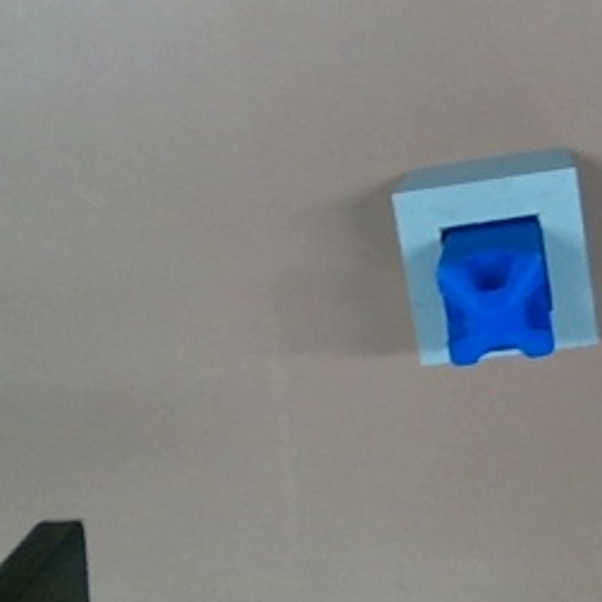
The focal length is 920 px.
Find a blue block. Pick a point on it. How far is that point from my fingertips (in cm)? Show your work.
Where the fingertips would meet: at (373, 525), depth ≈ 15.5 cm
Blue block: at (493, 273), depth ≈ 40.7 cm
Ahead = object depth − fingertip depth = 40.7 − 15.5 = 25.2 cm
Right of the fingertips ≈ 3.7 cm
Down from the fingertips ≈ -2.5 cm
Distance = √(ahead² + right² + down²) = √(25.2² + 3.7² + (-2.5)²) = 25.6 cm
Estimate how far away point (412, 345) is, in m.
0.551
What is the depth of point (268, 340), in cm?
55.7
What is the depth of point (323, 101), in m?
0.527
